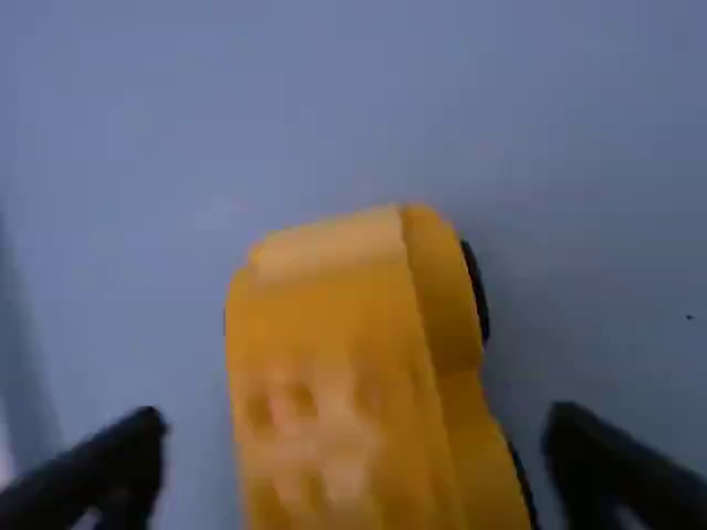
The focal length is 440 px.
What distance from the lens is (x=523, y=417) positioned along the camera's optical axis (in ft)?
0.397

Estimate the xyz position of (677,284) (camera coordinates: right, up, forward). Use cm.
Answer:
(9.2, -0.4, 12.2)

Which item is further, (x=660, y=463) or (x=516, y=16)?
(x=516, y=16)

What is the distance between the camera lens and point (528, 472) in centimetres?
11.8

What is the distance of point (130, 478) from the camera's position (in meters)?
0.082

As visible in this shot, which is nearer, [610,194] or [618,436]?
[618,436]

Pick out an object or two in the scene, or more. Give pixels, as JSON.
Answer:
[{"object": "yellow car", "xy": [331, 363]}]

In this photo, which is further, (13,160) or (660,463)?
(13,160)

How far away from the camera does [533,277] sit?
0.129m

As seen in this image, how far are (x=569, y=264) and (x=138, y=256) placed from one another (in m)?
0.142

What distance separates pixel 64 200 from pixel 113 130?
0.105 ft

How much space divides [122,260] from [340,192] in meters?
0.081

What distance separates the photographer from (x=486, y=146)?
13.9 centimetres

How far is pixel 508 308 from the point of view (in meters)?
0.127

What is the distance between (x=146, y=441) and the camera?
0.087 m

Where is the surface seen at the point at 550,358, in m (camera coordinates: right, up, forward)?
(0.056, -0.025, 0.123)

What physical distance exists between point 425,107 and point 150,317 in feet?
0.383

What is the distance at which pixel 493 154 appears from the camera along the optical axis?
138 mm
